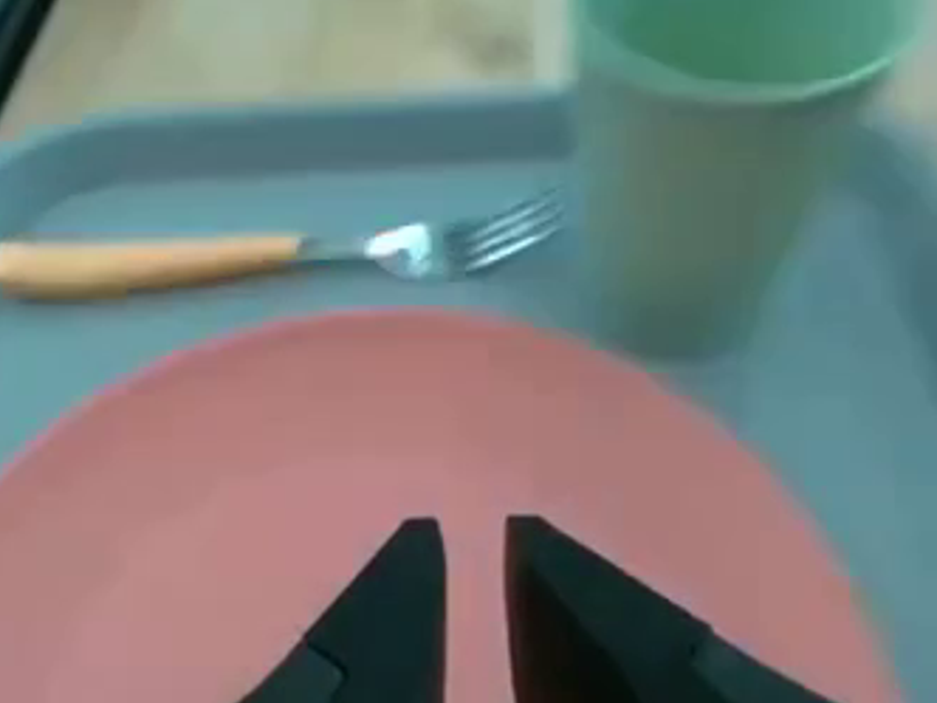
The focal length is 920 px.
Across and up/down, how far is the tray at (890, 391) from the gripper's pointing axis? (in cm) right: 13.9, down: 3.6
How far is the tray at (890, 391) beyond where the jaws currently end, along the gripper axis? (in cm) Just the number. 16.4
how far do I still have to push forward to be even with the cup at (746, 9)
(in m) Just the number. 0.170
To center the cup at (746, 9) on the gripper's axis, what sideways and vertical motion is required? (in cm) right: 8.3, up: 7.0
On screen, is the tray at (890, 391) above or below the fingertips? above
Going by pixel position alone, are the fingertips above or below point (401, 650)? above
